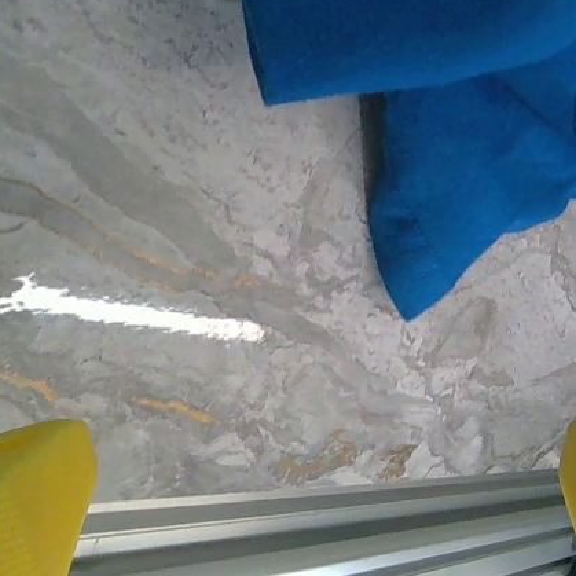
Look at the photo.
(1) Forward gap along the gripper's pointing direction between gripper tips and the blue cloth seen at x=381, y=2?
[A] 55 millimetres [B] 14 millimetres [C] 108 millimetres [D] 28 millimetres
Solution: A
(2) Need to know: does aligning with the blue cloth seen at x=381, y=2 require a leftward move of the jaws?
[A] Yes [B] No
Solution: B
